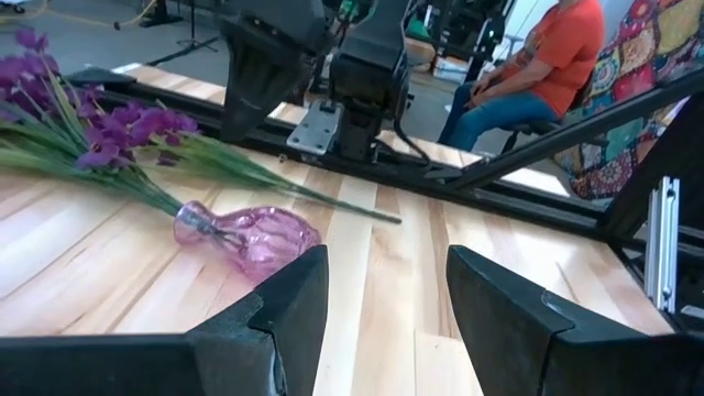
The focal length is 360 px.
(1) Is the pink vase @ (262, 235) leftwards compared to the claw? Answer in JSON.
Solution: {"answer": true}
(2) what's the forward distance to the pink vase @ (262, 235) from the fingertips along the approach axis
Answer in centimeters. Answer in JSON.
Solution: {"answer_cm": 16.5}
